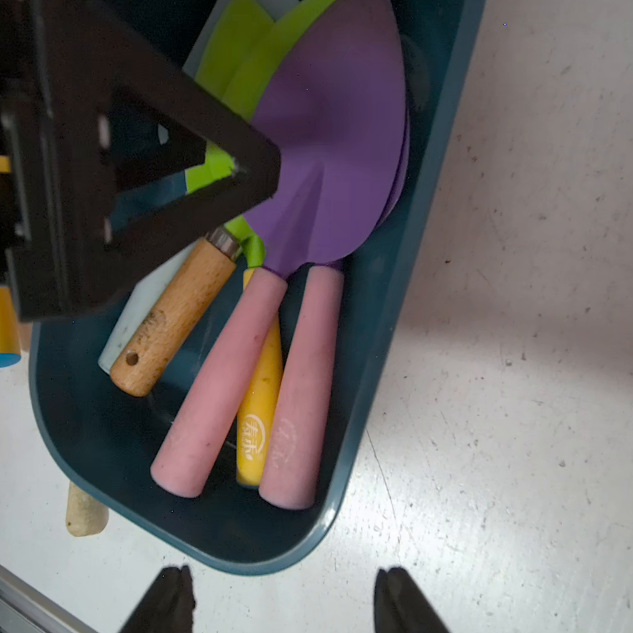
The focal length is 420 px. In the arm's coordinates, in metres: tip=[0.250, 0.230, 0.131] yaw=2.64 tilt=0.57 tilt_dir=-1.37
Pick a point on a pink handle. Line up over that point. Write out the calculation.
Pink handle: at (188, 452)
Spot straight below the gripper: (388, 454)
Gap right in the image ≈ -0.081 m
Gap up in the image ≈ 0.005 m
Image right, in the arm's axes = (cos(yaw), sin(yaw)) = (cos(2.64), sin(2.64)) = (-0.877, 0.481)
Image up, in the arm's axes = (-sin(yaw), cos(yaw)) = (-0.481, -0.877)
Move = gap right · image right + gap up · image up = -0.081 · (-0.877, 0.481) + 0.005 · (-0.481, -0.877) = (0.069, -0.043) m
Target = tip + move = (0.250, 0.230) + (0.069, -0.043) = (0.319, 0.187) m
Distance to move = √(0.069² + (-0.043)²) = 0.081 m
Lined up before moving (within 0.02 m)? 0.081 ≥ 0.02, so no
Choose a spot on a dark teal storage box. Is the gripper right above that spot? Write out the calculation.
Dark teal storage box: at (101, 429)
Spot straight below the gripper: (388, 454)
Gap right in the image ≈ -0.143 m
Gap up in the image ≈ 0.008 m
Image right, in the arm's axes = (cos(yaw), sin(yaw)) = (cos(2.64), sin(2.64)) = (-0.877, 0.481)
Image up, in the arm's axes = (-sin(yaw), cos(yaw)) = (-0.481, -0.877)
Move = gap right · image right + gap up · image up = -0.143 · (-0.877, 0.481) + 0.008 · (-0.481, -0.877) = (0.122, -0.076) m
Target = tip + move = (0.250, 0.230) + (0.122, -0.076) = (0.372, 0.154) m
Distance to move = √(0.122² + (-0.076)²) = 0.144 m
Lined up (within 0.02 m)? 0.144 ≥ 0.02, so no
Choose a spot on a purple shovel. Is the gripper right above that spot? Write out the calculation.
Purple shovel: at (330, 112)
Spot straight below the gripper: (388, 454)
Gap right in the image ≈ -0.023 m
Gap up in the image ≈ 0.147 m
Image right, in the arm's axes = (cos(yaw), sin(yaw)) = (cos(2.64), sin(2.64)) = (-0.877, 0.481)
Image up, in the arm's axes = (-sin(yaw), cos(yaw)) = (-0.481, -0.877)
Move = gap right · image right + gap up · image up = -0.023 · (-0.877, 0.481) + 0.147 · (-0.481, -0.877) = (-0.051, -0.140) m
Target = tip + move = (0.250, 0.230) + (-0.051, -0.140) = (0.199, 0.090) m
Distance to move = √((-0.051)² + (-0.140)²) = 0.149 m
Lined up (within 0.02 m)? 0.149 ≥ 0.02, so no
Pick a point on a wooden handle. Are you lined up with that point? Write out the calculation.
Wooden handle: at (209, 266)
Spot straight below the gripper: (388, 454)
Gap right in the image ≈ -0.082 m
Gap up in the image ≈ 0.086 m
Image right, in the arm's axes = (cos(yaw), sin(yaw)) = (cos(2.64), sin(2.64)) = (-0.877, 0.481)
Image up, in the arm's axes = (-sin(yaw), cos(yaw)) = (-0.481, -0.877)
Move = gap right · image right + gap up · image up = -0.082 · (-0.877, 0.481) + 0.086 · (-0.481, -0.877) = (0.031, -0.115) m
Target = tip + move = (0.250, 0.230) + (0.031, -0.115) = (0.281, 0.115) m
Distance to move = √(0.031² + (-0.115)²) = 0.119 m
Lined up (within 0.02 m)? 0.119 ≥ 0.02, so no
